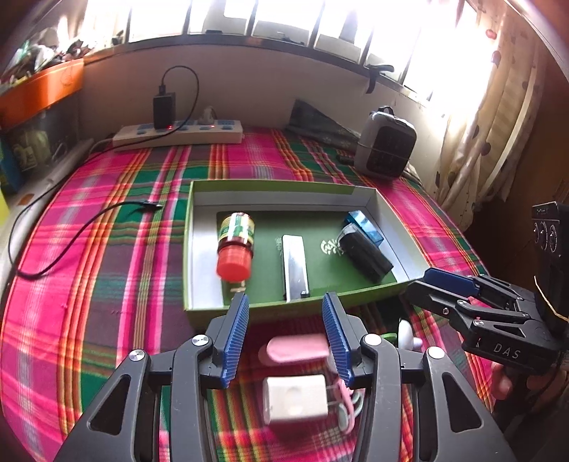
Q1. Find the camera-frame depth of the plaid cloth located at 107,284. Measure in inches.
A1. 5.8 inches

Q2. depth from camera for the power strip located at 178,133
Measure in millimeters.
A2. 322 millimeters

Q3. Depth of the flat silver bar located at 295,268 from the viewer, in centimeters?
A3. 19.3 centimeters

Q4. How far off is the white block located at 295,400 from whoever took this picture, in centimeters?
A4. 11.2 centimeters

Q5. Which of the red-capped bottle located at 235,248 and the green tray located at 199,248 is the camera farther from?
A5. the green tray

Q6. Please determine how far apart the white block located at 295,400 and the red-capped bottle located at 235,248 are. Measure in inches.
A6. 4.7 inches

